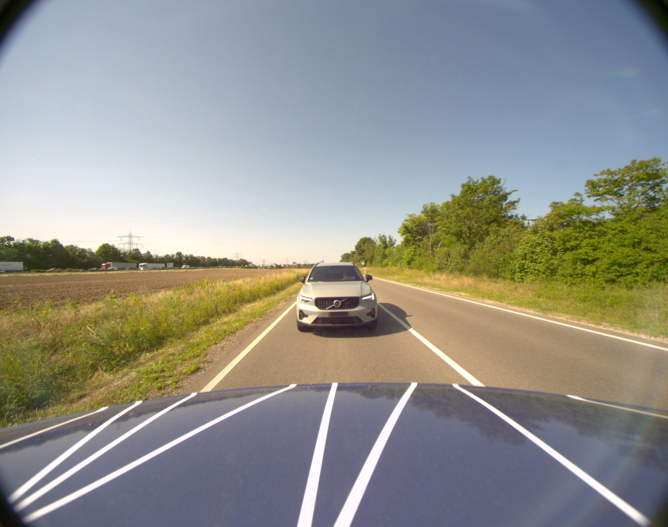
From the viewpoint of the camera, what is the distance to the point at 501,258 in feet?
42.2

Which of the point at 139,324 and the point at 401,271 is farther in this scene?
the point at 401,271

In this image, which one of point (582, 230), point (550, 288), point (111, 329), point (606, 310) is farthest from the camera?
point (550, 288)

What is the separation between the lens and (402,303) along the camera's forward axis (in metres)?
9.89

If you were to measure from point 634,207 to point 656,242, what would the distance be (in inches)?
74.2

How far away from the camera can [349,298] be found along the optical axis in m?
4.99

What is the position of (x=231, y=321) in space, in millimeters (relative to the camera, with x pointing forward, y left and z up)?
(7123, 3157, -1675)

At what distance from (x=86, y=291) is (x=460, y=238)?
2502cm

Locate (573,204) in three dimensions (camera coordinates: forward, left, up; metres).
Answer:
(9.35, -9.47, 2.47)

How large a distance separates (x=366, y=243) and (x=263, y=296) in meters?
52.1

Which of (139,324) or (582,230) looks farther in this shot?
(582,230)

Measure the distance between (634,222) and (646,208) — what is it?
0.62m

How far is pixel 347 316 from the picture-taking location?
473 cm

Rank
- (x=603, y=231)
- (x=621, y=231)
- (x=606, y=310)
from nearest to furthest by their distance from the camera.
(x=606, y=310), (x=621, y=231), (x=603, y=231)

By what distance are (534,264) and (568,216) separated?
272 cm

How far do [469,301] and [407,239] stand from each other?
18938mm

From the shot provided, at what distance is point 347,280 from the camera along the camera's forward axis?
705cm

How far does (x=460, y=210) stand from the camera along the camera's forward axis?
696 inches

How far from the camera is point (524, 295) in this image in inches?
401

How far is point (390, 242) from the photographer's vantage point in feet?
134

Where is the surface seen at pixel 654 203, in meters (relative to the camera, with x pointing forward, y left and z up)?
(8.04, -10.94, 2.16)

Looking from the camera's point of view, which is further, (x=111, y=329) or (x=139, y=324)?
(x=139, y=324)

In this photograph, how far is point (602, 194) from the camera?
28.0 ft
